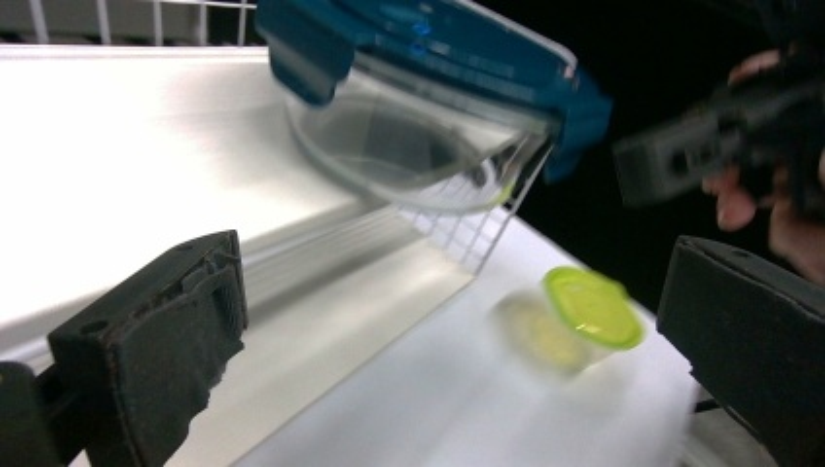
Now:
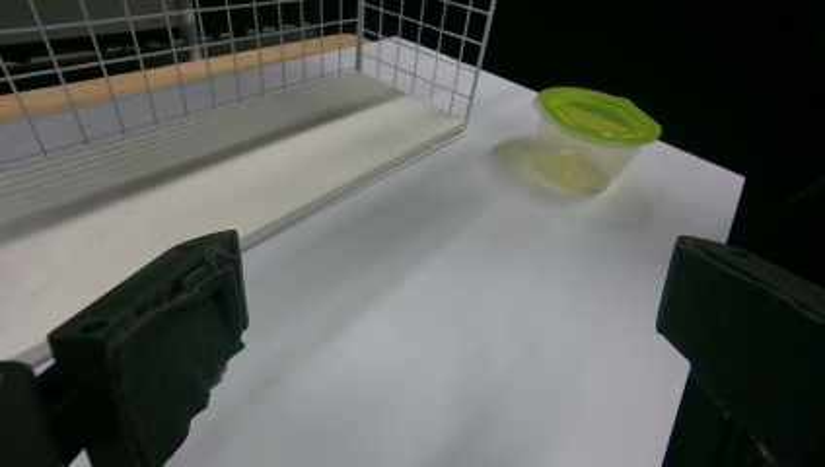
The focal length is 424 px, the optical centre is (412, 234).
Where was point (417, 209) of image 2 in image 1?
[429, 385]
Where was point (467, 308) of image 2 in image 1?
out of view
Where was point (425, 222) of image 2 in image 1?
[435, 403]
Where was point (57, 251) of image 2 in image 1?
hidden
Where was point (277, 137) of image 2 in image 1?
[309, 290]
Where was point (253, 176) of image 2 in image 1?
[289, 343]
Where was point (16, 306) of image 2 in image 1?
out of view
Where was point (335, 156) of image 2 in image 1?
[361, 320]
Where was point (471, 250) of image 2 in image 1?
[474, 440]
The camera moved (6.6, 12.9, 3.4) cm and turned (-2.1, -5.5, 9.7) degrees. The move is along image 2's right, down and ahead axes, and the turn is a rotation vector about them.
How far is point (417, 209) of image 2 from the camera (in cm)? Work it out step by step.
Same point in image 1: (429, 385)
Lens distortion: small
Without the rotation = (429, 385) rotated by (2.1, 5.5, -9.7) degrees = (493, 361)
Shift in y = 361 - 209 = 152 px
Pixels from centre = 361 - 234 = 127 px
Depth = (focal length * move down - pixels from centre * move ahead) / shift = (424 * 12.9 - 127 * 3.4) / 152 = (5469.6 - 431.8) / 152 = 5037.8 / 152 = 33.1 cm
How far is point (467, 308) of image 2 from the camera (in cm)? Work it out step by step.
Same point in image 1: out of view, so can't triangulate
Estimated depth: about 26.0 cm
